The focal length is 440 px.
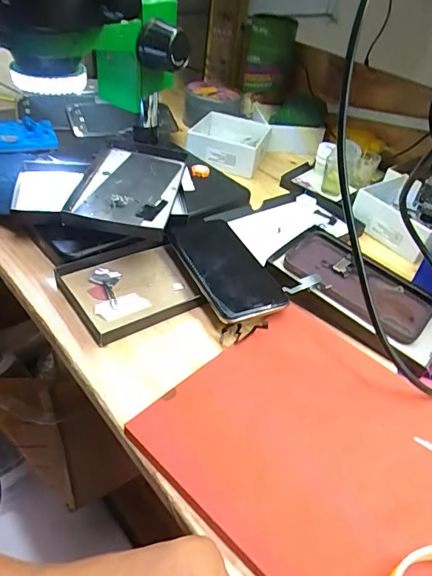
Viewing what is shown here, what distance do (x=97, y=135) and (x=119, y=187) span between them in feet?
0.582

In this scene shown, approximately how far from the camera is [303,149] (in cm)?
66.4

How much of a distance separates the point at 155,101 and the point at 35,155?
173 millimetres

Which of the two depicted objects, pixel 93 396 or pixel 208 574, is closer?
pixel 208 574

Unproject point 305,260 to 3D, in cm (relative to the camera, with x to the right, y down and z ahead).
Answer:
(9.2, -2.8, 45.0)

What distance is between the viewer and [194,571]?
0.155 metres

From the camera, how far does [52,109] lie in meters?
0.601

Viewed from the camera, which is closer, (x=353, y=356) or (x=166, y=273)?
(x=353, y=356)

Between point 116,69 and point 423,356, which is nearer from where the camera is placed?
point 423,356

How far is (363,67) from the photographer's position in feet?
2.085

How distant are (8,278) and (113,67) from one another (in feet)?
0.888

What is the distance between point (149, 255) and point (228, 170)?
213mm

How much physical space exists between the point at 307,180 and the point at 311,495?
1.451 ft

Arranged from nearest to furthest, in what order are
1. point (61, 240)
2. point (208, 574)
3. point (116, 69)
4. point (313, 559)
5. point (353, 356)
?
point (208, 574), point (313, 559), point (353, 356), point (61, 240), point (116, 69)

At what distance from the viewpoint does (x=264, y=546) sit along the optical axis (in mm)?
259

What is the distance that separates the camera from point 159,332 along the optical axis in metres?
0.390

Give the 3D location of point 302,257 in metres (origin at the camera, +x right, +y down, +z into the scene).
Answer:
(0.089, -0.032, 0.450)

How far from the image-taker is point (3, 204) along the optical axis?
1.461 ft

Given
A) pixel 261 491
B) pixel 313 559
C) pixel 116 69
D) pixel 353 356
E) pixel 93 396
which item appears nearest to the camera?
pixel 313 559

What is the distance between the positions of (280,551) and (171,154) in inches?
16.38

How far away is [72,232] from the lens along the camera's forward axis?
412 mm

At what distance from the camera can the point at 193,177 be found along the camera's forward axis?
1.761 feet

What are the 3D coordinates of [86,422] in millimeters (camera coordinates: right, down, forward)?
(-204, 212, 694)
